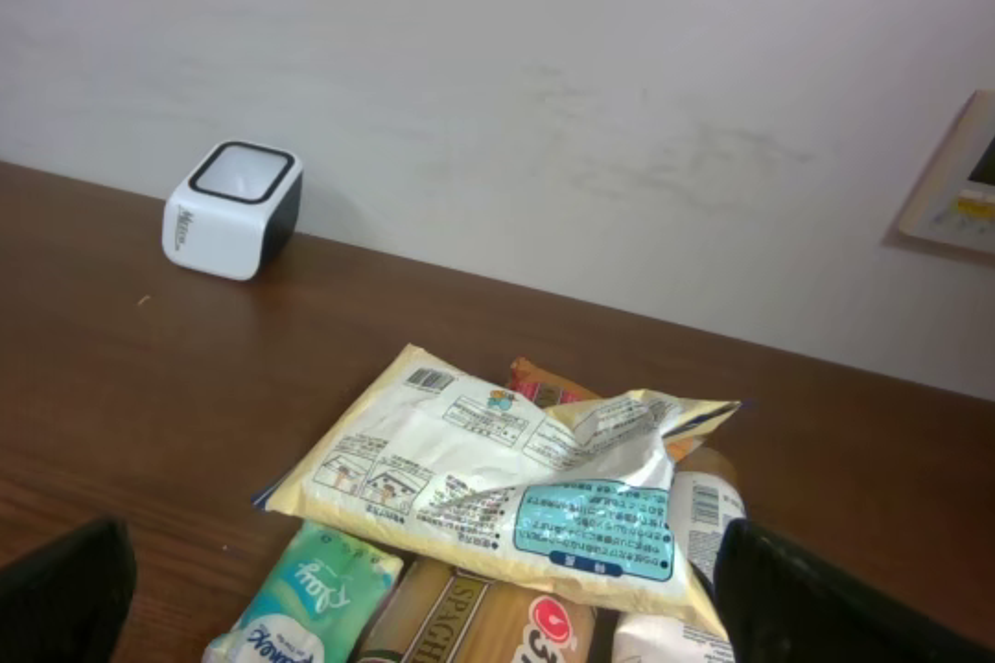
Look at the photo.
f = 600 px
Q: If the hand keeps moving straight where it points, how far until the fingertips are level with the snack bag near (515, 488) in cm? Answer in a sentence.
A: The forward distance from the fingertips along the tool axis to the snack bag near (515, 488) is 13.5 centimeters.
Q: Horizontal and vertical move so the jaws point at the packet near (330, 579) in cm? Answer in a sentence.
A: The sideways and vertical offset from the gripper's axis to the packet near (330, 579) is 3.9 centimeters left and 13.0 centimeters down.
Q: I need to line up with the snack bag near (515, 488). How far sideways in cm? Answer in a sentence.
A: I need to move sideways to line up with the snack bag near (515, 488), and the move is 3.9 centimeters right.
